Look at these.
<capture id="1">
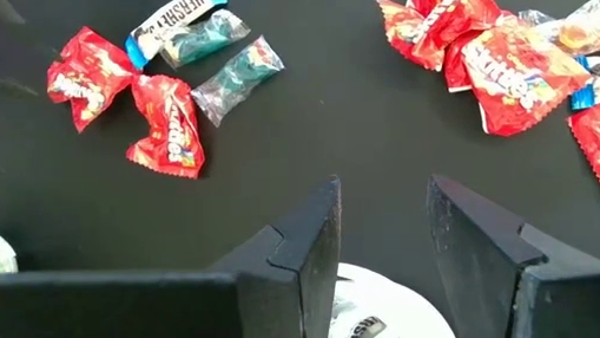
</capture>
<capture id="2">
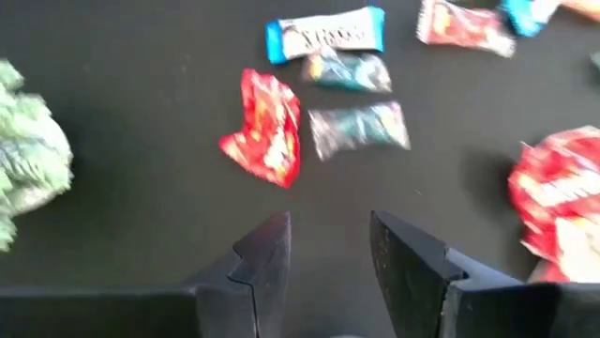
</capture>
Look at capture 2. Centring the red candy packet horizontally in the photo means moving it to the left.
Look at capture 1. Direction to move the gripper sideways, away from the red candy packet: right.
